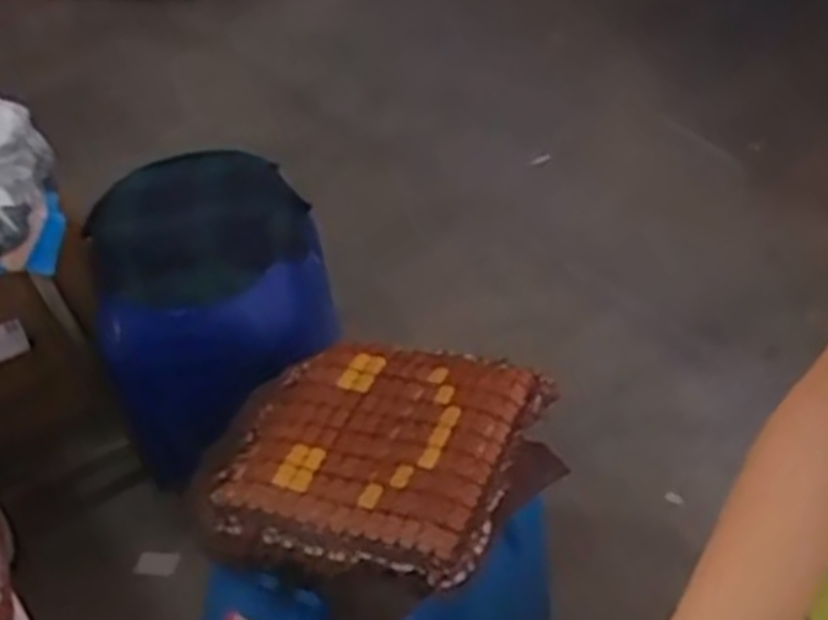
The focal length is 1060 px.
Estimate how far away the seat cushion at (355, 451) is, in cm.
112.4
